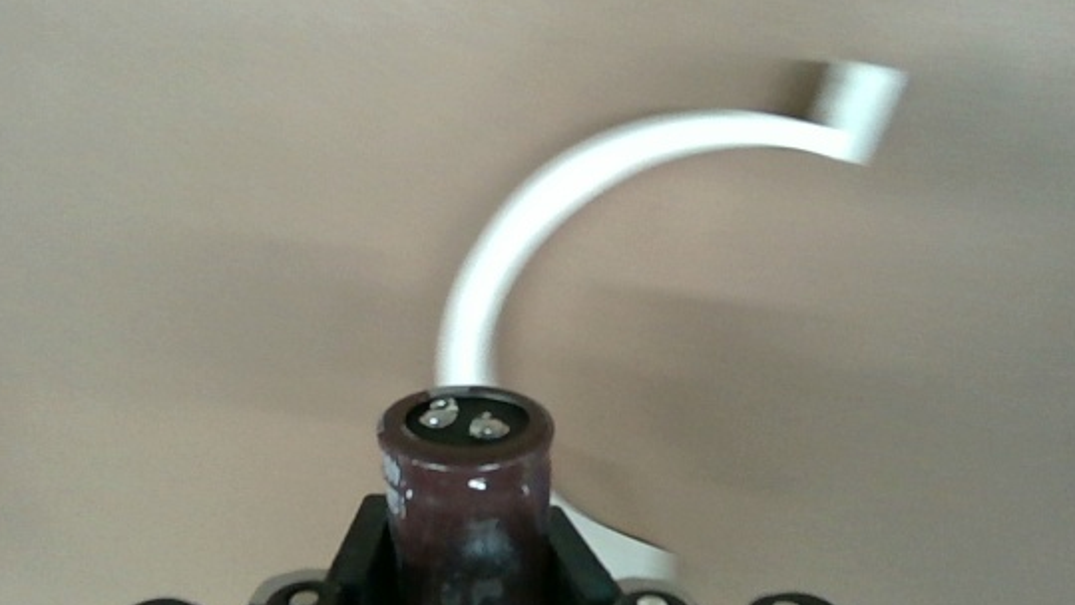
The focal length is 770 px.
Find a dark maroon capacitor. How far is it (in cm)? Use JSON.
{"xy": [462, 446], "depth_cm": 12.7}
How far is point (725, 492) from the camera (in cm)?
26.3
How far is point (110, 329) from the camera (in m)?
0.27
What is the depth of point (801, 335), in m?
0.24
